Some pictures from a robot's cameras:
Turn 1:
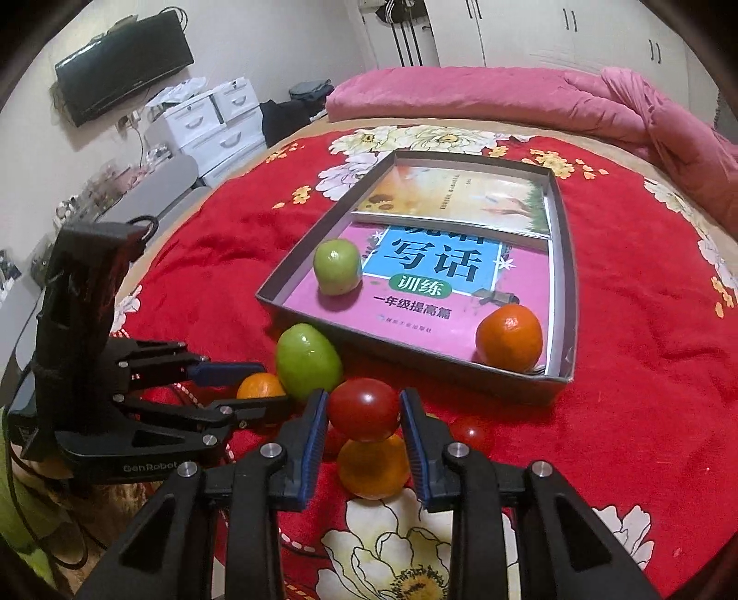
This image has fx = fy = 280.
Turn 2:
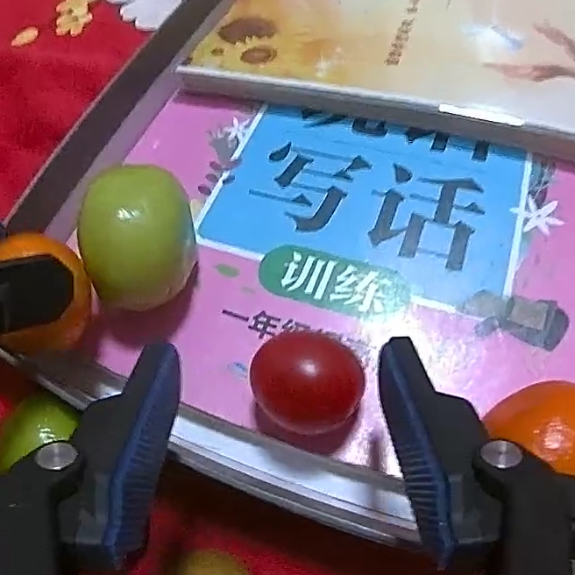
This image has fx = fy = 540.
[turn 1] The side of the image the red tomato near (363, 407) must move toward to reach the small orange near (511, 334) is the right.
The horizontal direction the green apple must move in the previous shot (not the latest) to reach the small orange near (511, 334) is right.
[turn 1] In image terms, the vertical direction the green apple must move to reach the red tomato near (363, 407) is down.
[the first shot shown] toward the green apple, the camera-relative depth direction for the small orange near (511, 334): farther
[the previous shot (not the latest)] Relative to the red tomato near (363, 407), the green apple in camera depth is farther.
